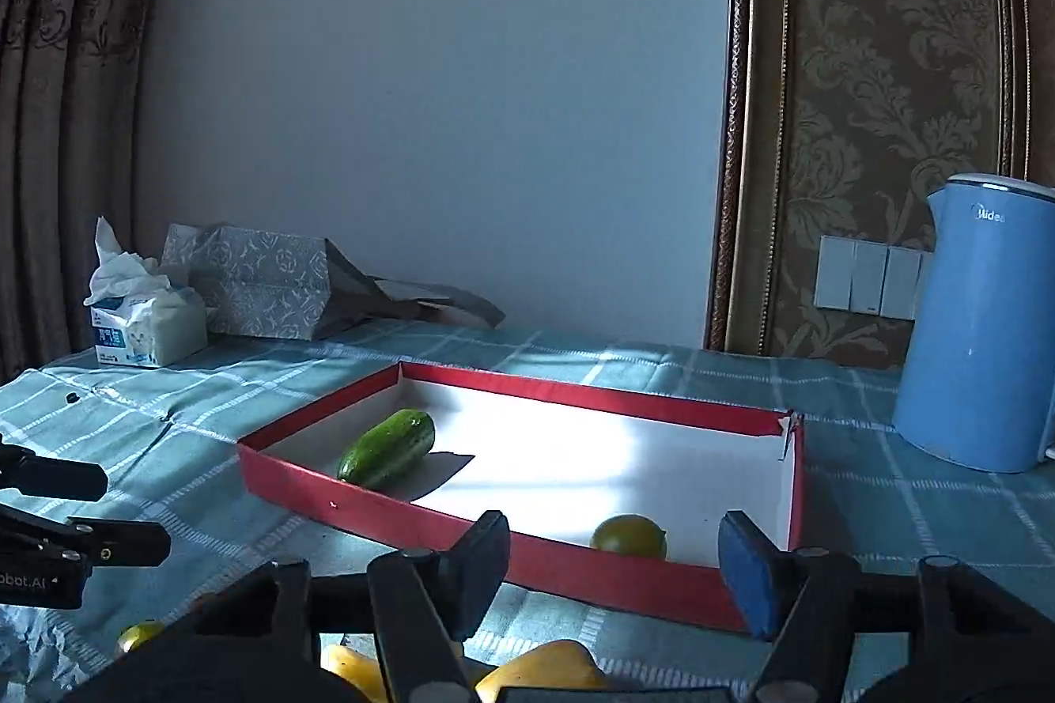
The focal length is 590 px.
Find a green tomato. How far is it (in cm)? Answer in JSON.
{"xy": [630, 536], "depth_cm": 26.2}
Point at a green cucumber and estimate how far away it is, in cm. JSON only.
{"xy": [387, 447], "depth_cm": 33.0}
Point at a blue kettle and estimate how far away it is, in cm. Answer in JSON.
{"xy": [1008, 323], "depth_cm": 38.4}
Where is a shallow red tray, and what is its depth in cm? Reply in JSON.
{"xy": [548, 563], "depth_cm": 25.2}
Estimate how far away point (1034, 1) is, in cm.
55.3
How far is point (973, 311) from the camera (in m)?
0.402
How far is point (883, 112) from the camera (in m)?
0.622
